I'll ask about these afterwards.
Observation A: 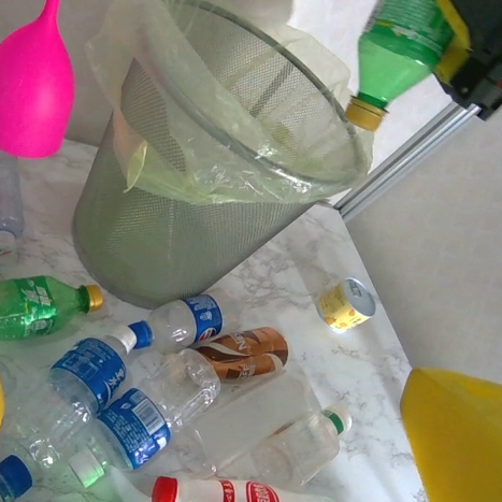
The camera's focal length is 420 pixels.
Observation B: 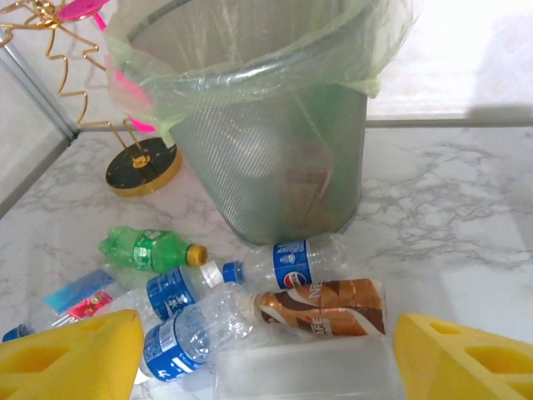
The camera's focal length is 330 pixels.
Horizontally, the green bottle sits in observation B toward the left.
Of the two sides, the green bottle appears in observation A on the left.
